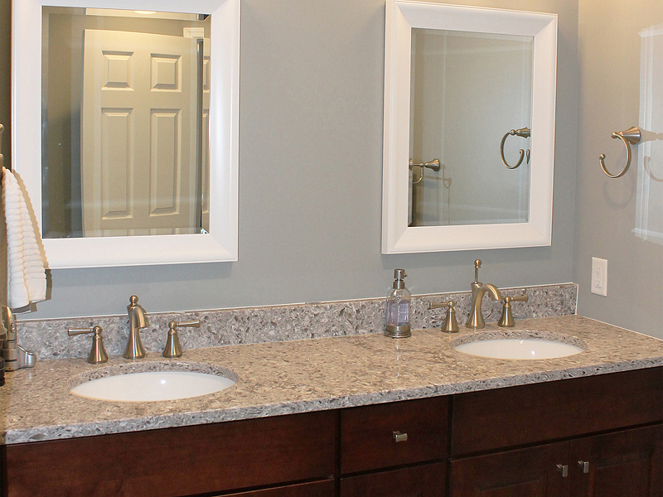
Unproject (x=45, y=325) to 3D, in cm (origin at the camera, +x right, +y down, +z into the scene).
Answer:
(-69, 19, 157)

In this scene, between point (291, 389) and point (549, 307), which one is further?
point (549, 307)

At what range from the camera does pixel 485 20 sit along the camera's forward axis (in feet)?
6.35

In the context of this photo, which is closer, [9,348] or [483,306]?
[9,348]

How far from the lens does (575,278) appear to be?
7.01 ft

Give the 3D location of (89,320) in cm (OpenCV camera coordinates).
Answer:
(-60, 18, 160)

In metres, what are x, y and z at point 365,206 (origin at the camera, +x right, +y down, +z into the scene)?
(0.10, -0.12, 1.87)

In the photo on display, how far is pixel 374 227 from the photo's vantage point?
1884 millimetres

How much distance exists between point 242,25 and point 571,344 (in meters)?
1.27

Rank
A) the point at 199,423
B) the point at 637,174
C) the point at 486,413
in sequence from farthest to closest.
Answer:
the point at 637,174, the point at 486,413, the point at 199,423

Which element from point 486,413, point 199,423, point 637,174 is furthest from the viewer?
point 637,174

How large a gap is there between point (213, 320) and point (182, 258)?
7.2 inches

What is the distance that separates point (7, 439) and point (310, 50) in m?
1.19

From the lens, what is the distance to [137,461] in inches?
49.0

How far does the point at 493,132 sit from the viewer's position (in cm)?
200

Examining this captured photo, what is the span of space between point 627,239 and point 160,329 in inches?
53.5

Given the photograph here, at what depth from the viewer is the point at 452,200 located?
1.96m

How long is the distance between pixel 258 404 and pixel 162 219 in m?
0.59

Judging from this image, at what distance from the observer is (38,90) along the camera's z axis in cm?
152

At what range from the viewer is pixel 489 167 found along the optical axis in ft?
6.59

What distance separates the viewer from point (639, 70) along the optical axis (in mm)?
1839

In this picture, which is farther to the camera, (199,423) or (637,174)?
(637,174)

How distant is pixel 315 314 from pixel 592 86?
113 cm
